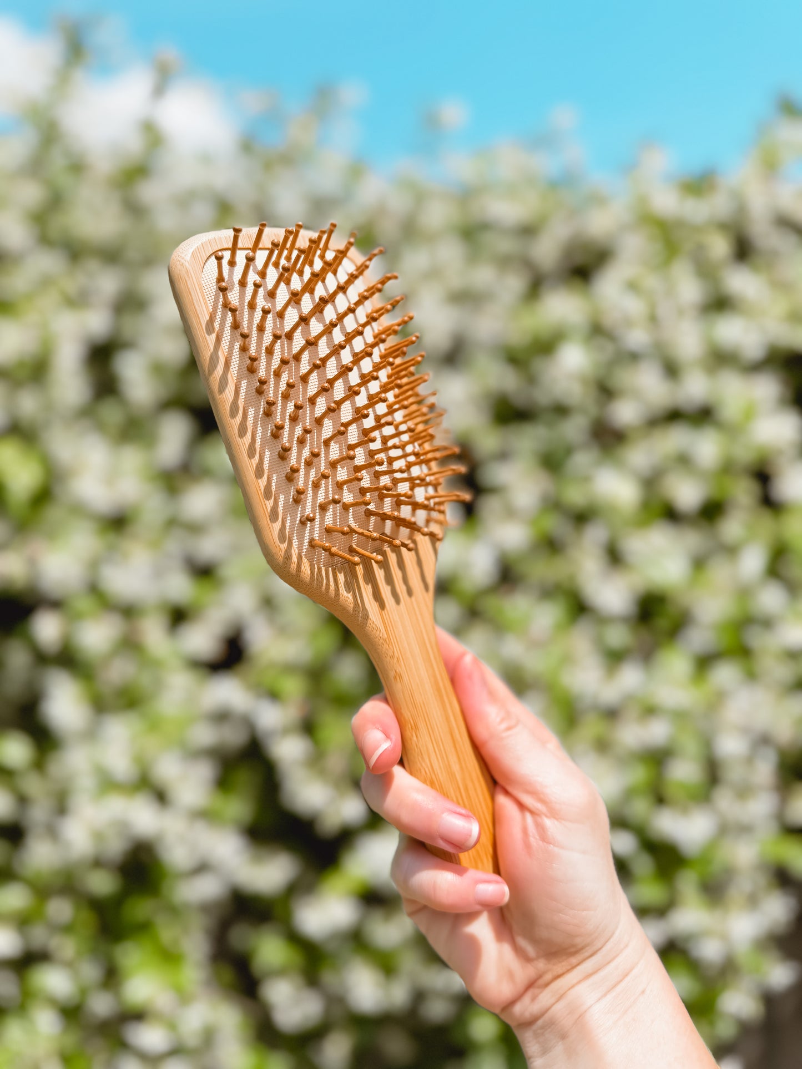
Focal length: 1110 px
Q1. Determine the length of the bamboo paddle brush at column 336, row 463. Measure in cm. Answer in a sentence.
A1. I'd guess 23.5 cm.

Q2. From this photo, how wide is the bamboo paddle brush at column 336, row 463 in cm? Tell me briefly.
A2. Looks like 7.0 cm.

